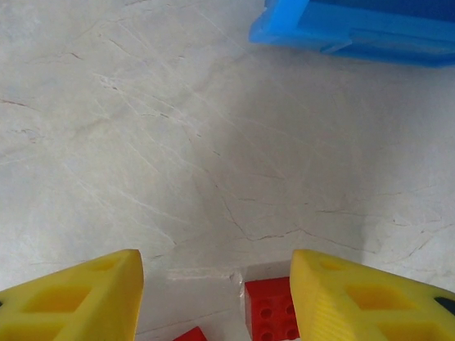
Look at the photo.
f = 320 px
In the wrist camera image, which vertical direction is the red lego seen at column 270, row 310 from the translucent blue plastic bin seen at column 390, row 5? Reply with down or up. down
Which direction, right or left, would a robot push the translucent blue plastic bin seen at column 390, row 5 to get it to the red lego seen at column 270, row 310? left
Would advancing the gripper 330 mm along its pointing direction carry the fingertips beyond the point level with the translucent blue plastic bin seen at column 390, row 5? Yep
